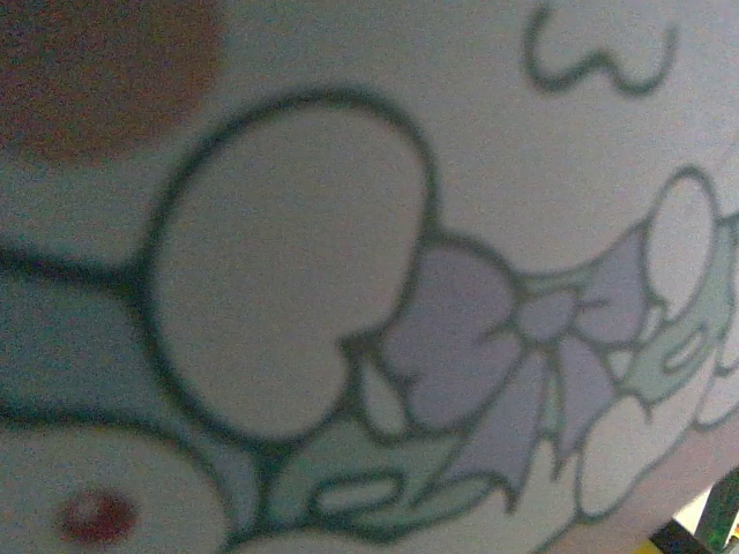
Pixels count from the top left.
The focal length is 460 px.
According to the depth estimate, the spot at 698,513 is 356 mm from the camera.
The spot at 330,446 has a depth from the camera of 35 mm.
